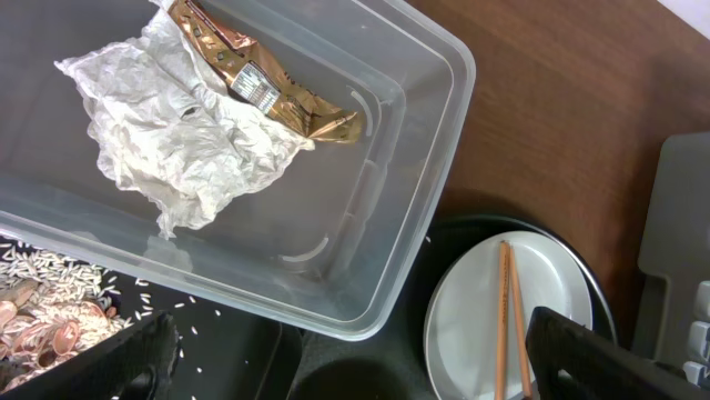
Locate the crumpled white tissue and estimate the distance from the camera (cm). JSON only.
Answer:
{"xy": [183, 128], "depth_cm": 22.7}

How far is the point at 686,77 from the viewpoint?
44.6cm

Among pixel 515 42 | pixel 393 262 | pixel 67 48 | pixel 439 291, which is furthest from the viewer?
pixel 515 42

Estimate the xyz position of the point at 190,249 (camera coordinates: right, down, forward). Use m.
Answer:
(-0.117, 0.034, 0.253)

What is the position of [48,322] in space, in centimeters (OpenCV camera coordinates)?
(-19.6, 7.8, 22.7)

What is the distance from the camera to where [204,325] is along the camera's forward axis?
265 millimetres

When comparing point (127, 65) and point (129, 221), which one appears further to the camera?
point (129, 221)

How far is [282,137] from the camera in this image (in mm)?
263

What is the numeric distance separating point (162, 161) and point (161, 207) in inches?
1.23

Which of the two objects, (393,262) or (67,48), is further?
(67,48)

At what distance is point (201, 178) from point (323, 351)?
0.168 meters

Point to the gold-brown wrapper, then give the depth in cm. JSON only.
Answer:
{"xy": [267, 82], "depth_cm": 24.9}

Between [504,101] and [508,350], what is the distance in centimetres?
24.4

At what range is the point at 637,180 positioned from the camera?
1.373 feet

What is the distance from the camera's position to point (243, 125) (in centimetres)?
25.3

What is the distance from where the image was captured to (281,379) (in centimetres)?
28.3

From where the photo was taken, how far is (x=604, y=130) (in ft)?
1.315

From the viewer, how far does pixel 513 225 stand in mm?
338

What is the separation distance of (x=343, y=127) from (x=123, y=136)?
0.138 m
